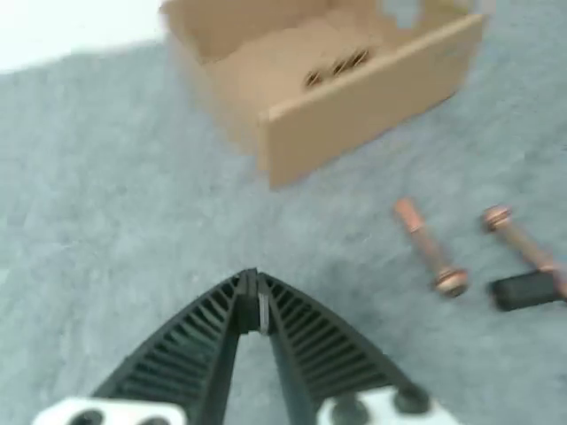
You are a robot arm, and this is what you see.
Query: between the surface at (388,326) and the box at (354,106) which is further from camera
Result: The box at (354,106).
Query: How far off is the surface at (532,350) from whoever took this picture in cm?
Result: Roughly 22.0 centimetres.
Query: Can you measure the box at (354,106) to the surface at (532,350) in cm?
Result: Roughly 18.4 centimetres.
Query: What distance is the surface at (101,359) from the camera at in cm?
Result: Roughly 23.0 centimetres.
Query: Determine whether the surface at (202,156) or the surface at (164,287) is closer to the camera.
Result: The surface at (164,287).
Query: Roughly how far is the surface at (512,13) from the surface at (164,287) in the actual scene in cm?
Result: Roughly 44.2 centimetres.
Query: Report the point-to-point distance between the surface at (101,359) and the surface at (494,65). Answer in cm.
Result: Roughly 39.8 centimetres.
